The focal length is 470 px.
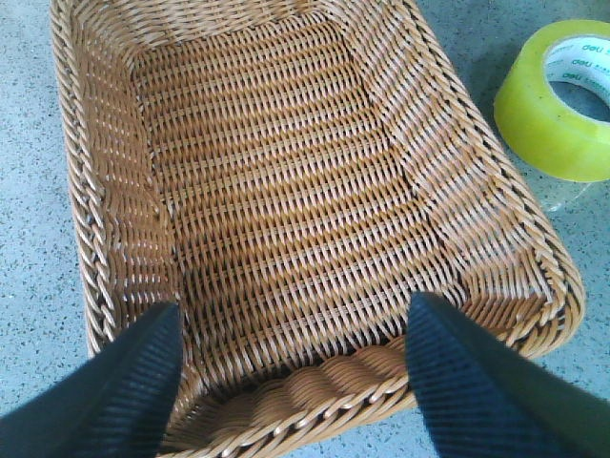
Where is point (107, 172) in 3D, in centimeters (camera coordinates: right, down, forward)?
(-11.8, -2.1, 27.9)

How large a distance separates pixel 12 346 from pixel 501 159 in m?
0.313

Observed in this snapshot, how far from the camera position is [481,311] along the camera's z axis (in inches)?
10.46

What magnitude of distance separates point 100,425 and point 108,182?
225mm

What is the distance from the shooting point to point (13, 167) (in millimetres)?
342

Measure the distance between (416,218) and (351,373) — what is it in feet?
0.386

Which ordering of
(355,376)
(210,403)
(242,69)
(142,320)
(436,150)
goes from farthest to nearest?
1. (242,69)
2. (436,150)
3. (210,403)
4. (355,376)
5. (142,320)

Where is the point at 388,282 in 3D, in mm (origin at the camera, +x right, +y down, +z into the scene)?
(52, 47, 293)

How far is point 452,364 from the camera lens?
0.301 feet

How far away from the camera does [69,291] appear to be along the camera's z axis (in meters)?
0.303

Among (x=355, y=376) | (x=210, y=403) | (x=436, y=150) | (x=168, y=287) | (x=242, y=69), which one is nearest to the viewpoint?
(x=355, y=376)

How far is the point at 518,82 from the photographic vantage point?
33.0 cm

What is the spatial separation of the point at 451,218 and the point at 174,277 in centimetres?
17.8

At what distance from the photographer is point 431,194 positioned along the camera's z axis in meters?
0.310

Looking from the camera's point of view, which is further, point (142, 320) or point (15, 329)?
point (15, 329)

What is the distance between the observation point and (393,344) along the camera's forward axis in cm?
26.9

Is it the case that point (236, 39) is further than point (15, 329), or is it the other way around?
point (236, 39)

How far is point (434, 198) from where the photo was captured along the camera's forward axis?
0.309m

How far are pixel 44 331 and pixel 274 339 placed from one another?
144mm

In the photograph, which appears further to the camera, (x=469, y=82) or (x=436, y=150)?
(x=469, y=82)

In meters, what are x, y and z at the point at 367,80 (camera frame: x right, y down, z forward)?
(0.047, -0.097, 0.356)

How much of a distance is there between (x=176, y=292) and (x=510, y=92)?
26.8 cm

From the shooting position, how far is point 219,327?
0.918ft
